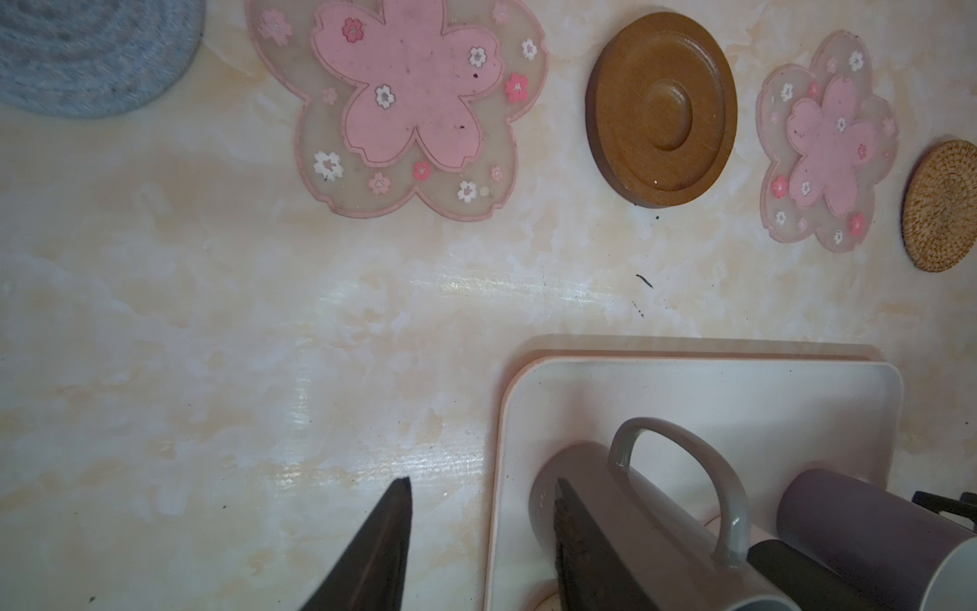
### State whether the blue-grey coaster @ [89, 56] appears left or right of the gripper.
left

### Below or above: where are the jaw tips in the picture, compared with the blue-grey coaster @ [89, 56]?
Below

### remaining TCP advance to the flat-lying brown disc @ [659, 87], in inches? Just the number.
7.5

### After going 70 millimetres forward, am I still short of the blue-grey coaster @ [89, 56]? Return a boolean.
True

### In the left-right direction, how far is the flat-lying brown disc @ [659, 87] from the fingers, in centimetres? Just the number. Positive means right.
11.4

